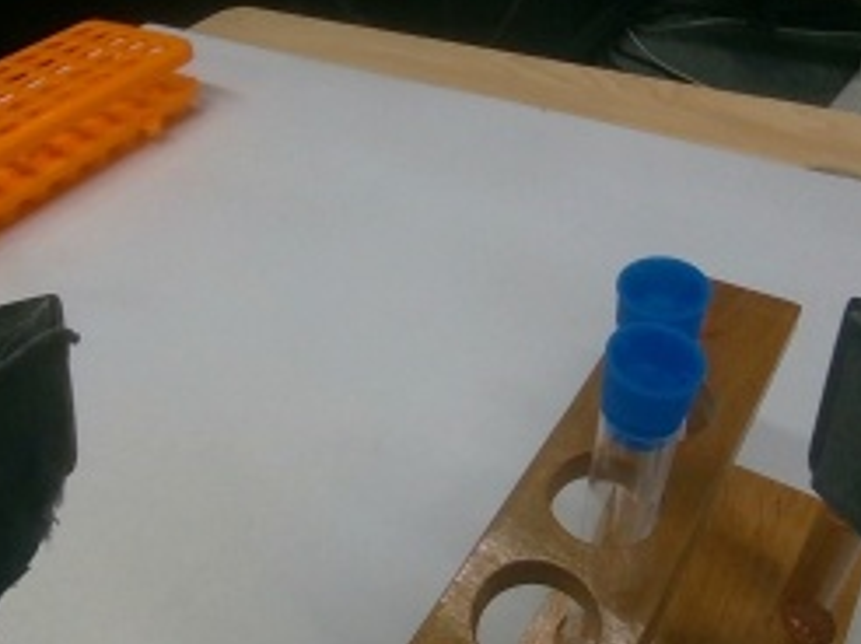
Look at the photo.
### Guess the length of the blue cap at pixel (656, 358). Reply in plain English.
I'd guess 2.1 centimeters.

### Find the distance between the blue cap at pixel (656, 358) and the camera. Reply in plain English.
Roughly 13.1 centimeters.

